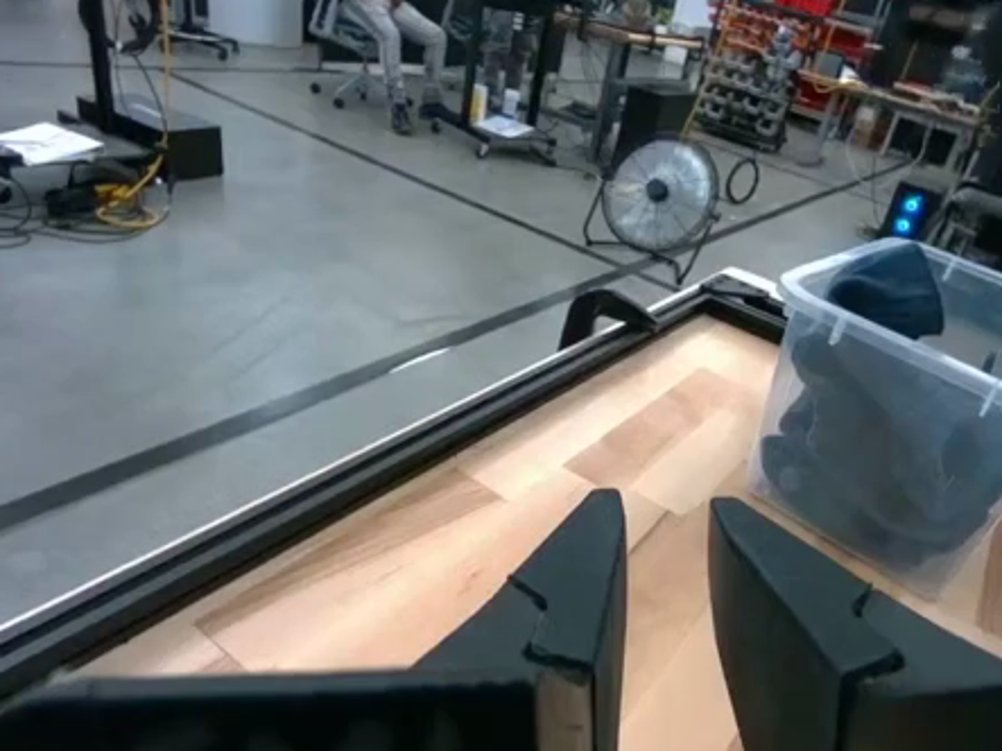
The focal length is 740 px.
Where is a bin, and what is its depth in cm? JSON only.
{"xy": [942, 378], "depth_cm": 36.9}
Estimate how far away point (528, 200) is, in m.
3.51
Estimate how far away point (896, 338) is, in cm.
38.3
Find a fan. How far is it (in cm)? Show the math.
Pixel: (659, 188)
Edge pixels: (638, 247), (685, 142)
Size in pixels = sqrt((685 - 638)^2 + (247 - 142)^2) = 115 px
Actual size: about 48.6 cm
Distance = focal length * actual size / size in pixels = 740 * 48.6 / 115 = 312.7 cm
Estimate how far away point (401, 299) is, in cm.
240.4
